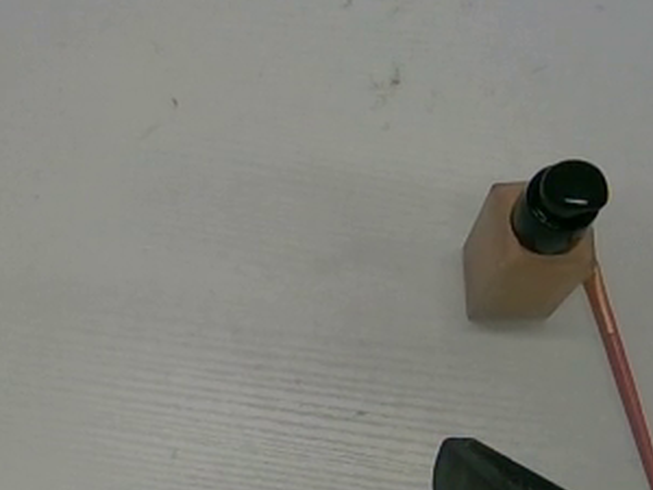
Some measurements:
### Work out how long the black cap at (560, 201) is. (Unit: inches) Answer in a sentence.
Measured along its longest side, the black cap at (560, 201) is about 1.2 in.

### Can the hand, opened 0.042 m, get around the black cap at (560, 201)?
yep

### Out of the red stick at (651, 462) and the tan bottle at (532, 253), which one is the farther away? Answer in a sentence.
Between the red stick at (651, 462) and the tan bottle at (532, 253), the greater distance from the camera belongs to the red stick.

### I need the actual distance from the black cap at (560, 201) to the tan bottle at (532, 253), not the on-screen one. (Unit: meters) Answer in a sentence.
distance from the black cap at (560, 201) to the tan bottle at (532, 253) is roughly 0.027 m

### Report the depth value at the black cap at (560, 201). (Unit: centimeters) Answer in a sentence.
The estimated depth of the black cap at (560, 201) from the camera is 24.5 cm.

